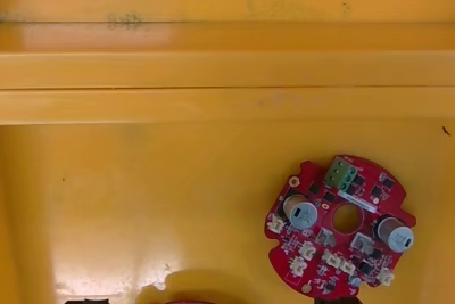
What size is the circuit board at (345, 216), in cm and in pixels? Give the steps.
Actual span ~ 9.2 cm
Opposite edges: (304, 294), (375, 163)
Apparent span = sqrt((375 - 304)**2 + (294 - 163)**2) = 149 px
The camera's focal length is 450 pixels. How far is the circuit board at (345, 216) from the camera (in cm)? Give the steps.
Distance from the camera = focal length * actual span / apparent span = 450 * 9.2 / 149 = 27.8 cm
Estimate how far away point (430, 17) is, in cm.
24.6
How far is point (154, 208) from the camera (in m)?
0.269
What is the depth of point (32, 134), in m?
0.252
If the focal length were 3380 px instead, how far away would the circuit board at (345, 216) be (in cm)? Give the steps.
Distance from the camera = focal length * actual span / apparent span = 3380 * 9.2 / 149 = 208.7 cm
